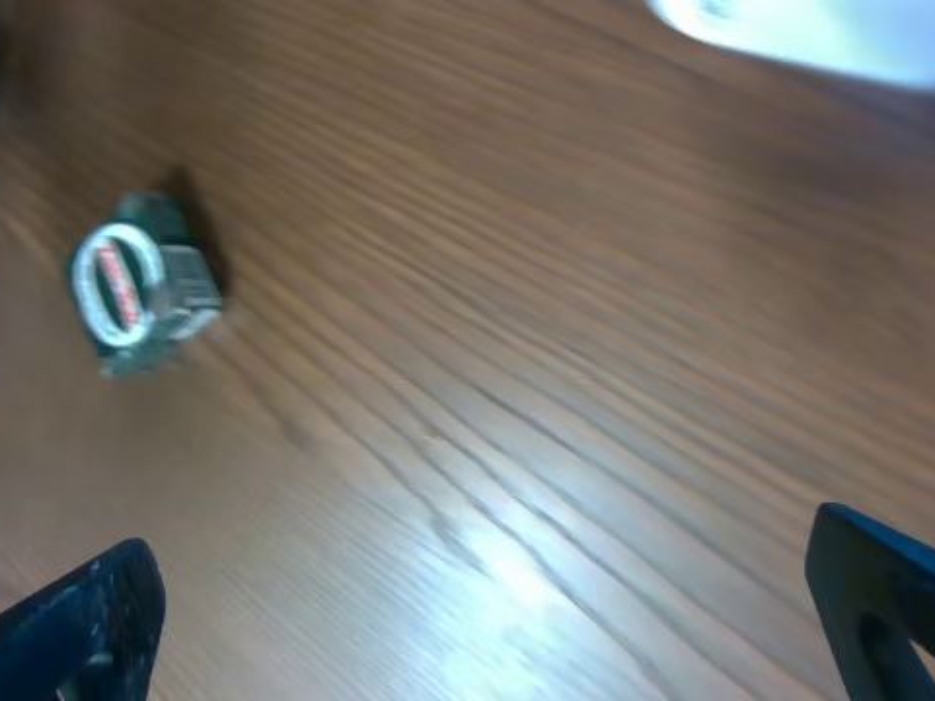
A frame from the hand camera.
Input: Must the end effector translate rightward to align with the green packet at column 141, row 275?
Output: Nope
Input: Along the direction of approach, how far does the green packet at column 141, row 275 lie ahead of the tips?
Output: 196 millimetres
